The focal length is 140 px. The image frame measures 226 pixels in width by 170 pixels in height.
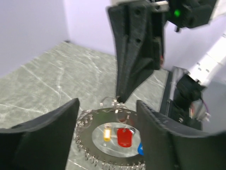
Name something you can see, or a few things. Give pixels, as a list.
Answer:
- red key [123, 137]
- yellowish key [106, 134]

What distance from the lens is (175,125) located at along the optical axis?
0.081m

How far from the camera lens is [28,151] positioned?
0.064 metres

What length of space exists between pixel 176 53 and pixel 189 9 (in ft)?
1.827

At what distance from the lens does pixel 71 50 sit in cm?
84.8

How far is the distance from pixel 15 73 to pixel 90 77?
1.190 feet

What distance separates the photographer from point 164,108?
0.561 metres

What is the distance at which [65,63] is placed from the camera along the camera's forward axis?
74.6 cm

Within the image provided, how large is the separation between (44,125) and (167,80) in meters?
0.700

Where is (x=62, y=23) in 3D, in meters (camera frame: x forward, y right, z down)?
(0.860, -0.312, -0.392)

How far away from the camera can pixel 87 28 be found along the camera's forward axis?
2.794ft

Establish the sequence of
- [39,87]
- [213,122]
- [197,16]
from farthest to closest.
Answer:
[39,87] → [213,122] → [197,16]

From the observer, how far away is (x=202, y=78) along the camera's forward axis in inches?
17.35

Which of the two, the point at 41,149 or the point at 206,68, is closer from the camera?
the point at 41,149

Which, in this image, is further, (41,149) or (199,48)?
(199,48)

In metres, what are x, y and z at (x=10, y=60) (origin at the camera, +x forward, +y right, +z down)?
(0.651, -0.488, -0.121)

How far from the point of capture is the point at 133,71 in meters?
0.182

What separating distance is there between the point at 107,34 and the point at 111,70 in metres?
0.248
